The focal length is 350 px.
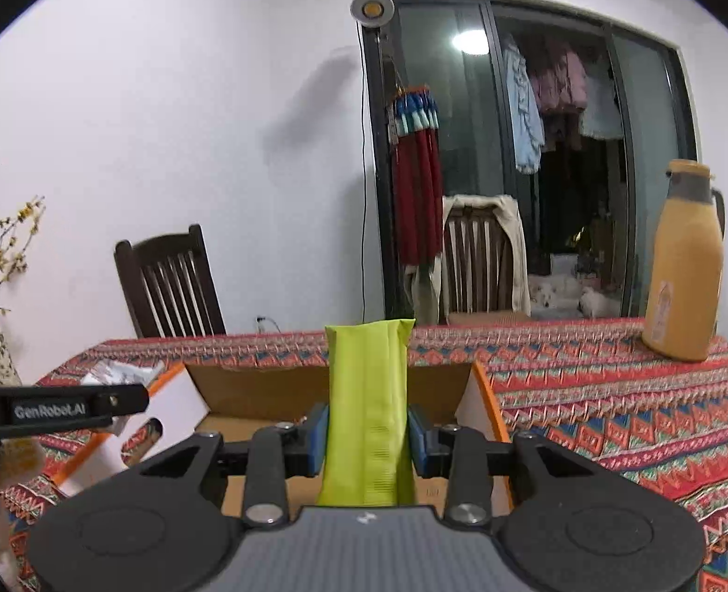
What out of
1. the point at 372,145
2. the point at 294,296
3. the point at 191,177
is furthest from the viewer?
the point at 294,296

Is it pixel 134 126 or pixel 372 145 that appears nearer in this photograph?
pixel 134 126

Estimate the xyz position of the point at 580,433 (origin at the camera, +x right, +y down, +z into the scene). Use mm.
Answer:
(218, 132, 278)

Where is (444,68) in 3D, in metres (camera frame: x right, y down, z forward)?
(0.461, -1.355, 1.686)

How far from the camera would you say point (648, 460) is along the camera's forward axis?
21.4cm

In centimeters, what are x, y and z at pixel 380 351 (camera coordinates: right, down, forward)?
(0.7, 2.5, 15.6)

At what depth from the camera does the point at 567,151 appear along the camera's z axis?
2.870 m

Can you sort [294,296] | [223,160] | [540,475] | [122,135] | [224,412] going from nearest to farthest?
[540,475] → [224,412] → [122,135] → [223,160] → [294,296]

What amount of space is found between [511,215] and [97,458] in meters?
1.579

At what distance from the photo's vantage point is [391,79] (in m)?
1.651

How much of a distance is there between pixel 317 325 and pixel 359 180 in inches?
33.00

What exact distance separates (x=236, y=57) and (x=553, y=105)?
2.321m

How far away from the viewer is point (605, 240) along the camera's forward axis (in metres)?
3.020

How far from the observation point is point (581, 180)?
118.09 inches

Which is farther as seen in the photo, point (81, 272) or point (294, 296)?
point (294, 296)

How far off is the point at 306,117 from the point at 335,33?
1.853 ft

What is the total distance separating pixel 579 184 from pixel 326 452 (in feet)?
12.789

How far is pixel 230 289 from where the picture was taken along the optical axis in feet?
4.539

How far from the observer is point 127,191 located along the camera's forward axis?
77.7cm

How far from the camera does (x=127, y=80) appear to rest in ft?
2.274

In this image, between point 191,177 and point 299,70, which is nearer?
point 191,177

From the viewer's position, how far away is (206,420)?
1.187 ft

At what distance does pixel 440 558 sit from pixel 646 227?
8.291 feet
